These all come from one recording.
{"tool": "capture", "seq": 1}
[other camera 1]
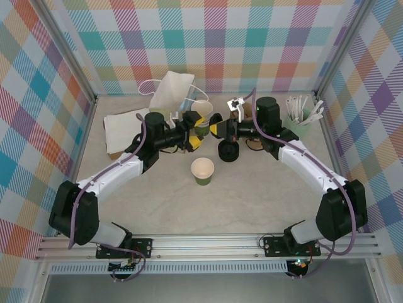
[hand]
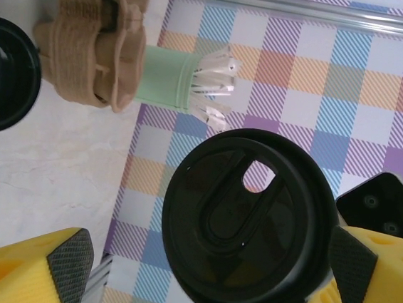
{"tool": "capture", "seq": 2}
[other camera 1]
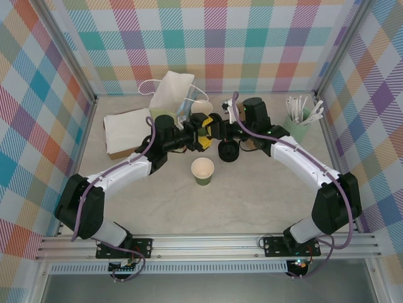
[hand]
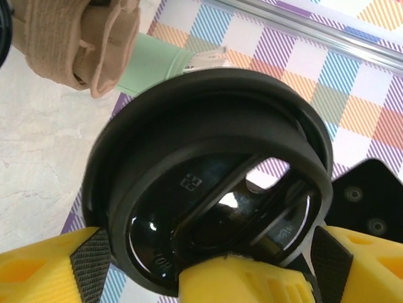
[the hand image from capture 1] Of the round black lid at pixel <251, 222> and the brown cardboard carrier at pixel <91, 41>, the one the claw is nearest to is the round black lid.
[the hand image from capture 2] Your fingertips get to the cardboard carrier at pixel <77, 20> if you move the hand 113mm to the left, 56mm up and 192mm forward.
